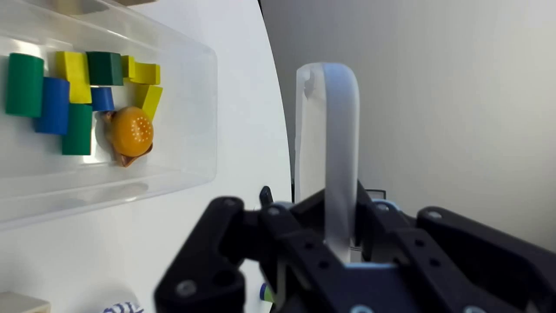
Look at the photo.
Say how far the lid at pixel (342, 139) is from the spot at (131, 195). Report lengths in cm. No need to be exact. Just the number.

45

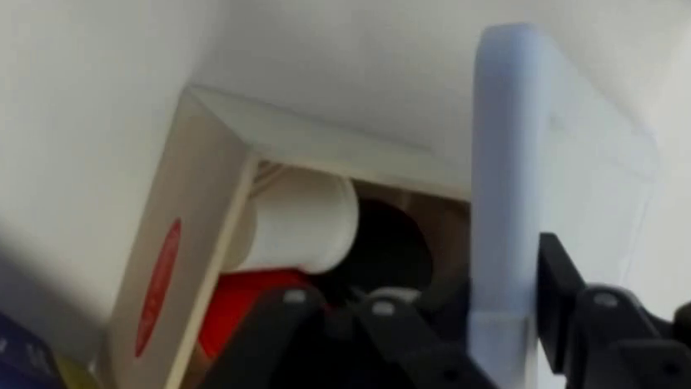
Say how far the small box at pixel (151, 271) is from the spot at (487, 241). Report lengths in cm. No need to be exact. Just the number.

14

